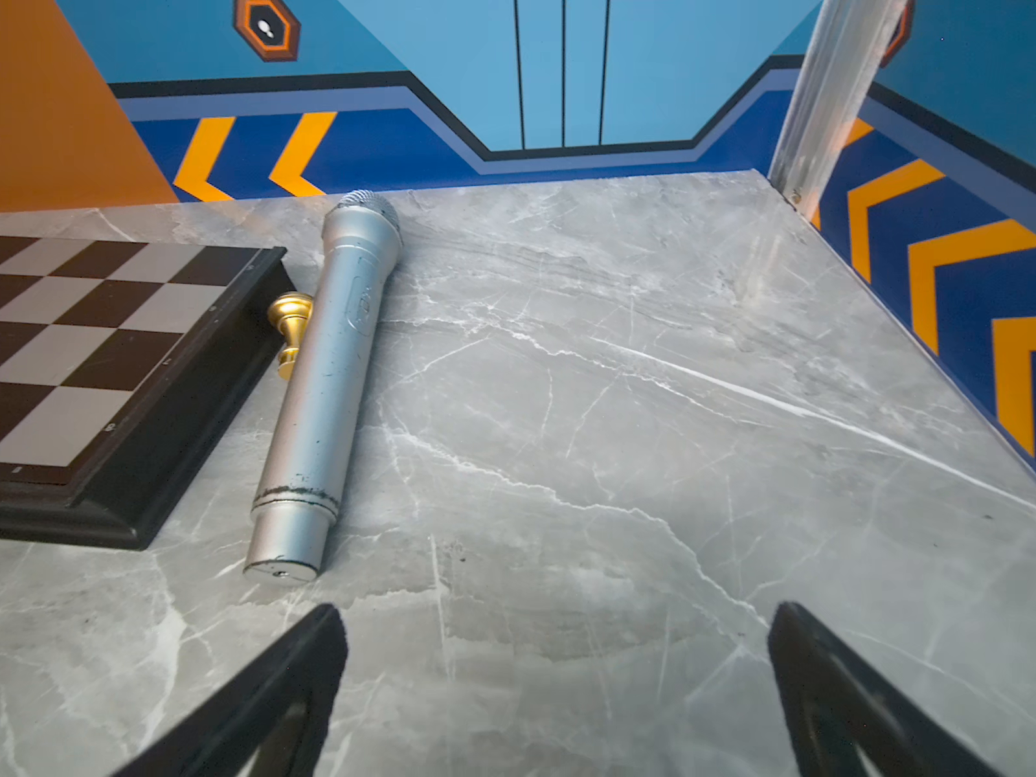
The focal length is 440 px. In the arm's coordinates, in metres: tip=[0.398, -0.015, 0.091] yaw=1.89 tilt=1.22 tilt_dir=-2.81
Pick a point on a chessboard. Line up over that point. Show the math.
Chessboard: pixel (115, 344)
Spot straight below the gripper: (555, 694)
Gap right in the image ≈ -0.209 m
Gap up in the image ≈ 0.126 m
Image right, in the arm's axes = (cos(yaw), sin(yaw)) = (cos(1.89), sin(1.89)) = (-0.314, 0.949)
Image up, in the arm's axes = (-sin(yaw), cos(yaw)) = (-0.949, -0.314)
Move = gap right × image right + gap up × image up = -0.209 × (-0.314, 0.949) + 0.126 × (-0.949, -0.314) = (-0.054, -0.238) m
Target = tip + move = (0.398, -0.015) + (-0.054, -0.238) = (0.344, -0.253) m
Length of the move = √((-0.054)² + (-0.238)²) = 0.244 m
Lined up to begin with (within 0.02 m)? 0.244 ≥ 0.02, so no
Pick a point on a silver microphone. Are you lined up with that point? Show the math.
Silver microphone: pixel (296, 503)
Spot straight below the gripper: (555, 694)
Gap right in the image ≈ -0.099 m
Gap up in the image ≈ 0.054 m
Image right, in the arm's axes = (cos(yaw), sin(yaw)) = (cos(1.89), sin(1.89)) = (-0.314, 0.949)
Image up, in the arm's axes = (-sin(yaw), cos(yaw)) = (-0.949, -0.314)
Move = gap right × image right + gap up × image up = -0.099 × (-0.314, 0.949) + 0.054 × (-0.949, -0.314) = (-0.020, -0.111) m
Target = tip + move = (0.398, -0.015) + (-0.020, -0.111) = (0.378, -0.126) m
Length of the move = √((-0.020)² + (-0.111)²) = 0.113 m
Lined up (within 0.02 m)? 0.113 ≥ 0.02, so no
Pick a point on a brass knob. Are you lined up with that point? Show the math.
Brass knob: pixel (292, 305)
Spot straight below the gripper: (555, 694)
Gap right in the image ≈ -0.147 m
Gap up in the image ≈ 0.168 m
Image right, in the arm's axes = (cos(yaw), sin(yaw)) = (cos(1.89), sin(1.89)) = (-0.314, 0.949)
Image up, in the arm's axes = (-sin(yaw), cos(yaw)) = (-0.949, -0.314)
Move = gap right × image right + gap up × image up = -0.147 × (-0.314, 0.949) + 0.168 × (-0.949, -0.314) = (-0.113, -0.192) m
Target = tip + move = (0.398, -0.015) + (-0.113, -0.192) = (0.285, -0.207) m
Length of the move = √((-0.113)² + (-0.192)²) = 0.223 m
Lined up (within 0.02 m)? 0.223 ≥ 0.02, so no
